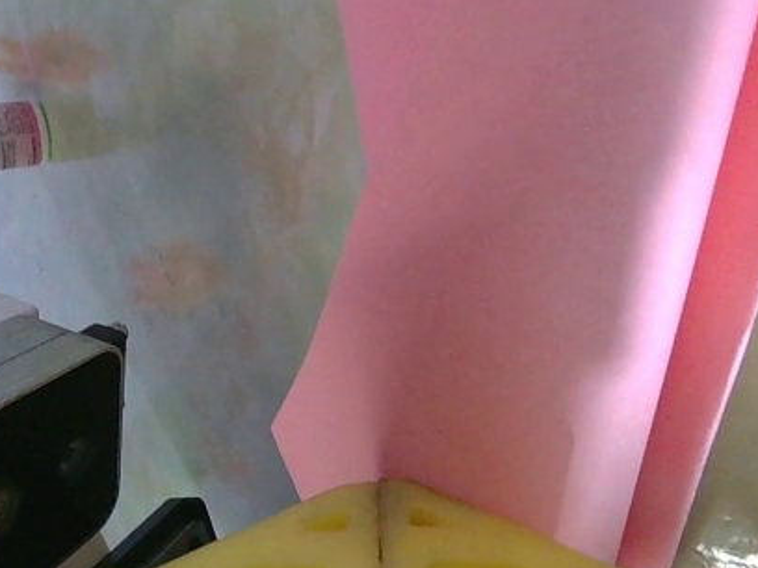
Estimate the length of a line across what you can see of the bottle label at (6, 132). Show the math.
Real size ≈ 2.6 cm
Edges: (3, 105), (11, 168)
Apparent size = sqrt((11 - 3)^2 + (168 - 105)^2) = 64 px
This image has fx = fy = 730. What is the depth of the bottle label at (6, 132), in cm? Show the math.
Depth = focal length * real size / apparent size = 730 * 2.6 / 64 = 29.7 cm
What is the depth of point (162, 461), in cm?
27.2
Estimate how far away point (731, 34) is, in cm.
7.1
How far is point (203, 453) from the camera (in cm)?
23.4
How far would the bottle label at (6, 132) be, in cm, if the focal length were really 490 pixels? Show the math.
Depth = focal length * real size / apparent size = 490 * 2.6 / 64 = 19.9 cm
